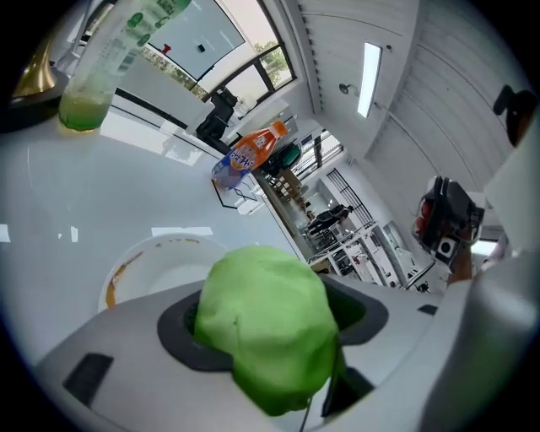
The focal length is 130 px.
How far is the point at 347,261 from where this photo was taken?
287.4 centimetres

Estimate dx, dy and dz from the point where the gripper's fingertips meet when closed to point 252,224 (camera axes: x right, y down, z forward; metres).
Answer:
(-0.050, -0.033, 0.177)

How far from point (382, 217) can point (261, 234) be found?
6.36m

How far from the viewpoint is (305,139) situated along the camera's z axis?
159.56 inches

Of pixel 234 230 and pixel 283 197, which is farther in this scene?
pixel 283 197

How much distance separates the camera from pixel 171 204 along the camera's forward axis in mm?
140

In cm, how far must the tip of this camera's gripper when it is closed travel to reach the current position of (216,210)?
15.7

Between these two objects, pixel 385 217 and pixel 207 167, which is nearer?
pixel 207 167

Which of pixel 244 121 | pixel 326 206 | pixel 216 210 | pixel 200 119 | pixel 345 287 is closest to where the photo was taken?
pixel 345 287

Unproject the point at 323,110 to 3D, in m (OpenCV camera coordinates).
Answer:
(1.487, -3.018, 2.869)

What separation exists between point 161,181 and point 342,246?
2646 millimetres

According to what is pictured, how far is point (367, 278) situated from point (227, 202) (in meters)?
3.02

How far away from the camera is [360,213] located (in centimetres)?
497.1

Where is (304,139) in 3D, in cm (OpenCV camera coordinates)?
(115.5, -268.9, 403.4)

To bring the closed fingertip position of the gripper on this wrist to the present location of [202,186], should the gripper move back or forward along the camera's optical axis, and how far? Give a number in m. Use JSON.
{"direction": "forward", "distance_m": 0.102}

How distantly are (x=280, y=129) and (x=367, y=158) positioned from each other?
11.970ft

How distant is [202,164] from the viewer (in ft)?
0.81

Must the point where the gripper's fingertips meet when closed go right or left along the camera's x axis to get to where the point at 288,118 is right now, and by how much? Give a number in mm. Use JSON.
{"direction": "right", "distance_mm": 371}

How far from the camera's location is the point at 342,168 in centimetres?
517.9

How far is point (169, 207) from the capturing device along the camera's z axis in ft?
0.44

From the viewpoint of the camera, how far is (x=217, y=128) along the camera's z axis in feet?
5.29

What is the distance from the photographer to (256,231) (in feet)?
0.92

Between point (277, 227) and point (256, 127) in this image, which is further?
point (256, 127)

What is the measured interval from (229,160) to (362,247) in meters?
2.91

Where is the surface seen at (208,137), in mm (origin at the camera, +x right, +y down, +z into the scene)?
(-768, -969, 1331)

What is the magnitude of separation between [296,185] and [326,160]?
2.72 metres

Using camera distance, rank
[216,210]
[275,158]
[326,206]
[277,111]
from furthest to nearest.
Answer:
[326,206] > [275,158] > [277,111] > [216,210]
